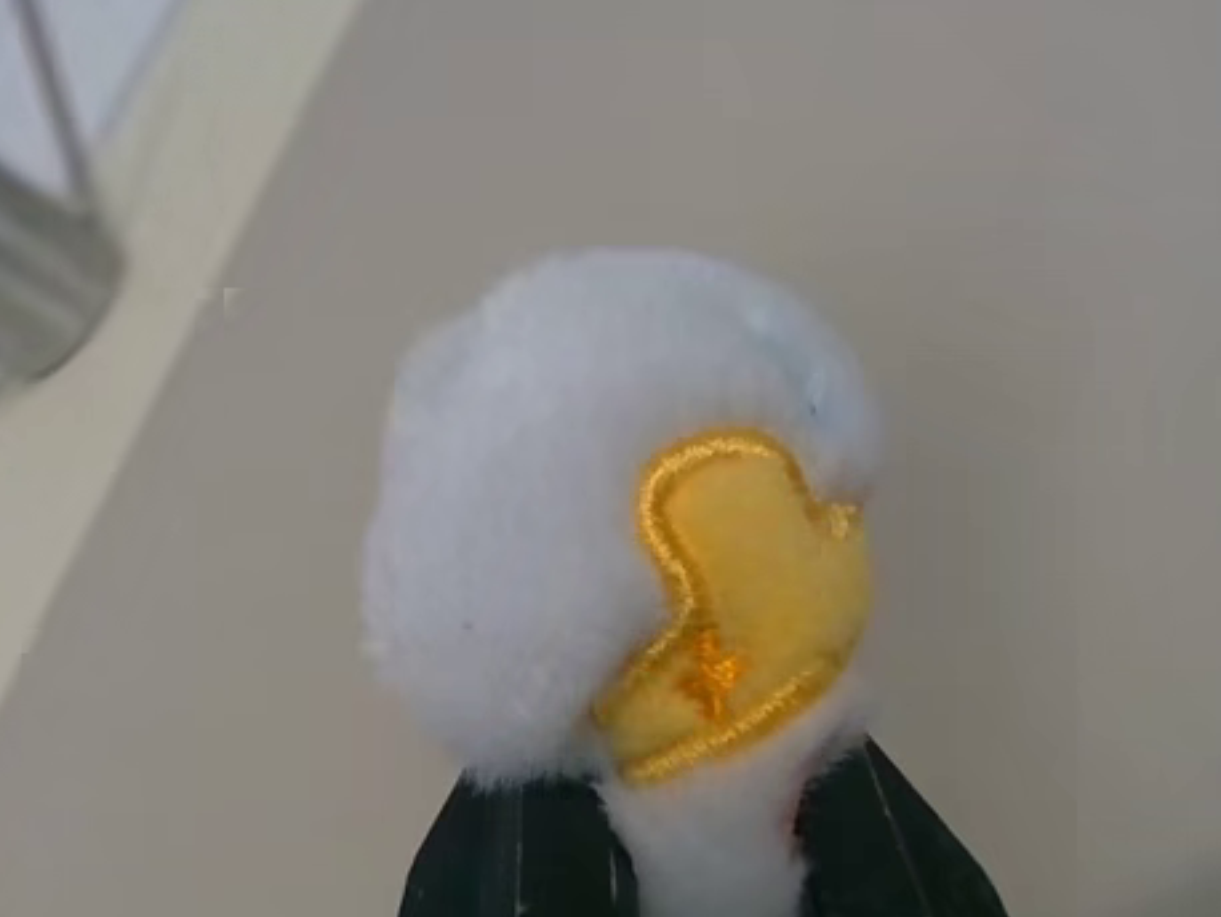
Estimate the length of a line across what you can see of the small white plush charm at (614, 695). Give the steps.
Actual span ≈ 3.2 cm
Edge pixels: (382, 676), (858, 716)
Apparent span = √((858 - 382)² + (716 - 676)²) = 478 px
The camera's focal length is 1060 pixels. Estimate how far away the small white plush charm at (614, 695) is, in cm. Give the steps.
Depth = focal length · actual span / apparent span = 1060 · 3.2 / 478 = 7.1 cm
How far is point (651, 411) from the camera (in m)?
0.071
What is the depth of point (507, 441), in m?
0.071
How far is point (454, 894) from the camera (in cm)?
6.4
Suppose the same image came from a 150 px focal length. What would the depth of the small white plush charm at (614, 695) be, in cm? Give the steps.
Depth = focal length · actual span / apparent span = 150 · 3.2 / 478 = 1.0 cm
